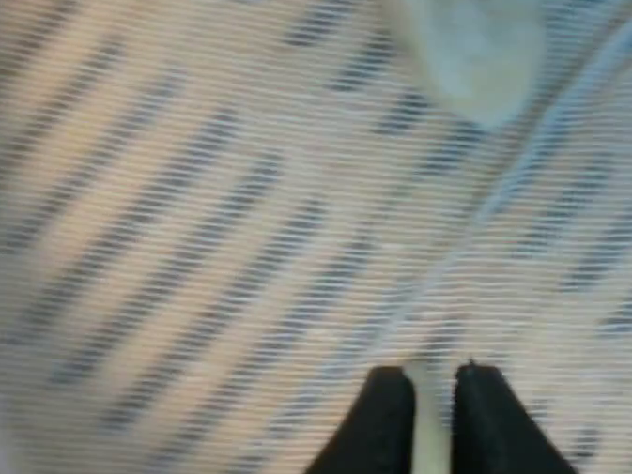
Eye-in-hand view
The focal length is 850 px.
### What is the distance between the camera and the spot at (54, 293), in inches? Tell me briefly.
Roughly 7.1 inches.

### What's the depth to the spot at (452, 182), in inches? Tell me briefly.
Maybe 7.0 inches.

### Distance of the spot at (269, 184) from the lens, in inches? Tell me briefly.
About 7.0 inches.

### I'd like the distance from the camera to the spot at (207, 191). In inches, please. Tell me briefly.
The camera is 7.0 inches from the spot at (207, 191).

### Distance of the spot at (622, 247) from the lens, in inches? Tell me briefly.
Somewhere near 7.0 inches.

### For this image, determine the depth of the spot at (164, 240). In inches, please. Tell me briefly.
The spot at (164, 240) sits about 7.1 inches away.

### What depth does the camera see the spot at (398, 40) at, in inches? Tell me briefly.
It's 6.9 inches away.

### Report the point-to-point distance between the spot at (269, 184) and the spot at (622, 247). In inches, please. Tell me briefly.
roughly 3.0 inches

